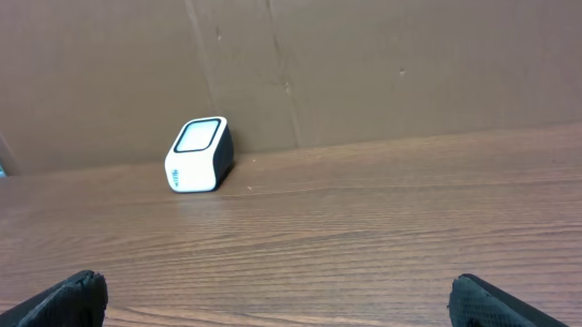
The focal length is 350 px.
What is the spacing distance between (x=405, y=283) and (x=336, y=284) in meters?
0.07

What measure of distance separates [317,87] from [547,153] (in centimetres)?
35.3

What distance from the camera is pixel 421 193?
0.45m

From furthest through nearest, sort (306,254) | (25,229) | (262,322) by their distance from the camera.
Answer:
(25,229) → (306,254) → (262,322)

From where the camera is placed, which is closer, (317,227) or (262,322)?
(262,322)

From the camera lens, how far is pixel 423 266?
34.1cm

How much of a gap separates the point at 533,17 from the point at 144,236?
634mm

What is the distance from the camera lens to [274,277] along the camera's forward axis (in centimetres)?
36.5

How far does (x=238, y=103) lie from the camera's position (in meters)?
0.66

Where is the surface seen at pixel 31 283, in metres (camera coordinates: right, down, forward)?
(-0.332, 0.154, 0.436)

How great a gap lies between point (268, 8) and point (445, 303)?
0.49 meters

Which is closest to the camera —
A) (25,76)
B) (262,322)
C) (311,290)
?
(262,322)

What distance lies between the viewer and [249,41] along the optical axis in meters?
0.60

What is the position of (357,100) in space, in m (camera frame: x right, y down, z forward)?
(0.115, -0.109, 0.603)

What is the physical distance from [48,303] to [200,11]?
0.60 m

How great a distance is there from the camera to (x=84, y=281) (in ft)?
0.27

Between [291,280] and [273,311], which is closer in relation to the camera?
[273,311]

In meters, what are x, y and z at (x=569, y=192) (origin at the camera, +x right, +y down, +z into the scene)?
(0.317, 0.033, 0.397)

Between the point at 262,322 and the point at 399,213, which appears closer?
the point at 262,322

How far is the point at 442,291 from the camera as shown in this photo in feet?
1.02

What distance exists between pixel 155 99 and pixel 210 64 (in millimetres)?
147

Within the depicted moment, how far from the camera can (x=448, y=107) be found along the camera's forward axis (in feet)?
1.89

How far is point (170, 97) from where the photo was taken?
26.88 inches
